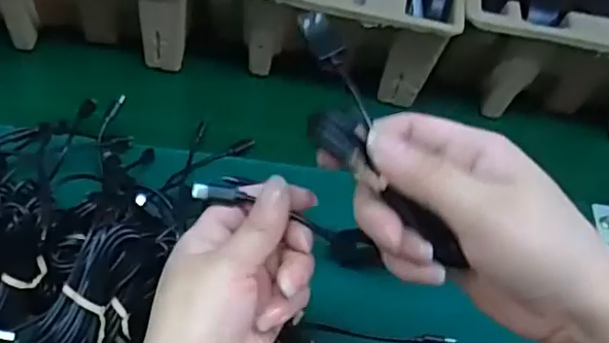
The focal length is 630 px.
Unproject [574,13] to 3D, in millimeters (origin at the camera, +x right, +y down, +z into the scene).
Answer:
(219, -126, 569)

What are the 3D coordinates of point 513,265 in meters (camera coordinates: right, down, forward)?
(0.080, 0.038, 0.254)

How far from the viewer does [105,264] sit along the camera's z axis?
35.8 cm

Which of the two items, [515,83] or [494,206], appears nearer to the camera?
[494,206]

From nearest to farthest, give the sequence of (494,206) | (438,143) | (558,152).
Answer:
(494,206) < (438,143) < (558,152)

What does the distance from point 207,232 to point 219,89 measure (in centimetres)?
36.1

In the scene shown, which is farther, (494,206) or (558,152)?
(558,152)

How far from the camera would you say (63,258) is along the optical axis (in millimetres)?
395

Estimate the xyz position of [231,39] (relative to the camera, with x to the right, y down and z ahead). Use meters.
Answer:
(-0.075, -0.127, 0.640)

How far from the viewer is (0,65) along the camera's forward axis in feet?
1.942

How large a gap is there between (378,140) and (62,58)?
44.4cm

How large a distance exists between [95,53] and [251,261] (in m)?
0.409

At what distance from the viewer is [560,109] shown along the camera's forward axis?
2.149 feet

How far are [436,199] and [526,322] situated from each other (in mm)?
69

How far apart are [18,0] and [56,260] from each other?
10.79 inches

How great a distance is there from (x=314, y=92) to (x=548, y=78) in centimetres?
21.6

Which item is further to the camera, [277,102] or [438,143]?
[277,102]

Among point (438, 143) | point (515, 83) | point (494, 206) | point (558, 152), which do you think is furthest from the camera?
point (558, 152)

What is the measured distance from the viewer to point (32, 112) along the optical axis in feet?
2.018

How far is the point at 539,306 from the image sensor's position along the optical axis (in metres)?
0.265

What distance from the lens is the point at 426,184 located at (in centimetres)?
26.2

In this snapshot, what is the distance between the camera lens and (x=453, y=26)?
1.763 feet

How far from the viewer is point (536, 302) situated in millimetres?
265
